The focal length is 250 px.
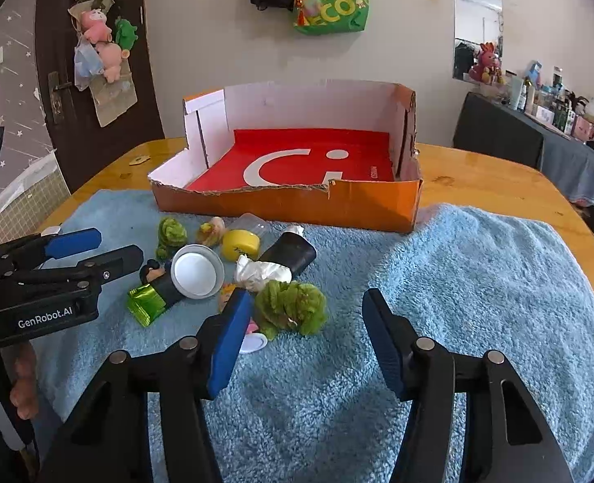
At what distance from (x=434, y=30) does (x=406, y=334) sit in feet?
4.453

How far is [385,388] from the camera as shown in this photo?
0.114 m

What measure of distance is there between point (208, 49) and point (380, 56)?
0.915 m

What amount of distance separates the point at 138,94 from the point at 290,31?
966 millimetres

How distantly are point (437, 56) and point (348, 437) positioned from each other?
138.6 cm

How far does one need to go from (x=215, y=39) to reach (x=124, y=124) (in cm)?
70.2

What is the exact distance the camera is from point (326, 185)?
17.6 cm

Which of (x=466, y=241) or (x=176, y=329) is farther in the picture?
(x=466, y=241)

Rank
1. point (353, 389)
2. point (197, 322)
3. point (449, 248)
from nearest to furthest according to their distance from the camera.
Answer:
point (353, 389) < point (197, 322) < point (449, 248)

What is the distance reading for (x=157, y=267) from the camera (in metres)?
0.182

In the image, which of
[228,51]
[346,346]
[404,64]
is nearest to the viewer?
[346,346]

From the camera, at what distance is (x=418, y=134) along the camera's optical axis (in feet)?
3.748

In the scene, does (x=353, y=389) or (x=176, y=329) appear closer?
(x=353, y=389)

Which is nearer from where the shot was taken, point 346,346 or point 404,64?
point 346,346

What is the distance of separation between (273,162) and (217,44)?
4.018ft

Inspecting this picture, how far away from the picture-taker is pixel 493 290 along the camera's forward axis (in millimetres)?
151

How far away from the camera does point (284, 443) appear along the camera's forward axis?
99 millimetres

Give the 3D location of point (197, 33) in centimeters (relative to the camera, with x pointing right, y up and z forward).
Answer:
(-57.1, 113.8, 96.0)

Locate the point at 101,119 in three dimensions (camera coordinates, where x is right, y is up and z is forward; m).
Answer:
(-1.026, 0.612, 0.902)

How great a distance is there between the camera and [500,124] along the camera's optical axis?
0.645 metres

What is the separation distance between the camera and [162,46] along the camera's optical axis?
1.023 m

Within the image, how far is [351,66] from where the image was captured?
38.84 inches

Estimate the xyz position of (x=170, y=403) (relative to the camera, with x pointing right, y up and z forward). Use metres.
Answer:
(-0.034, -0.043, 0.050)
